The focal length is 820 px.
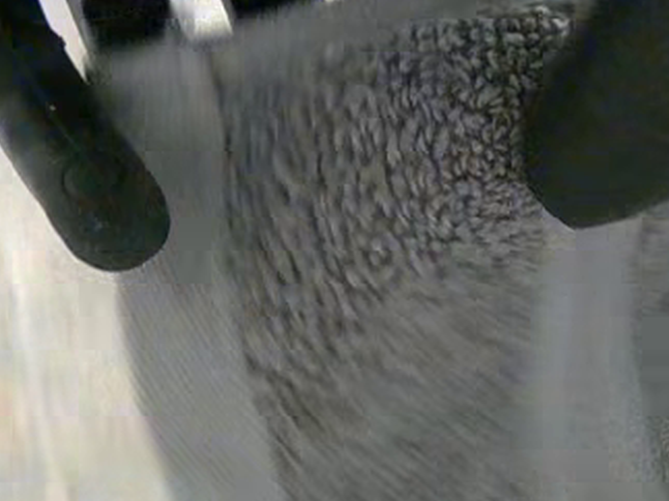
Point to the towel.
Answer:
[406,439]

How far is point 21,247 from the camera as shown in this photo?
1.994 ft

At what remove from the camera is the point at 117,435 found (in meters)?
0.540

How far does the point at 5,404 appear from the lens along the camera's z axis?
559 mm

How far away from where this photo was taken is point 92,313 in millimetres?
578
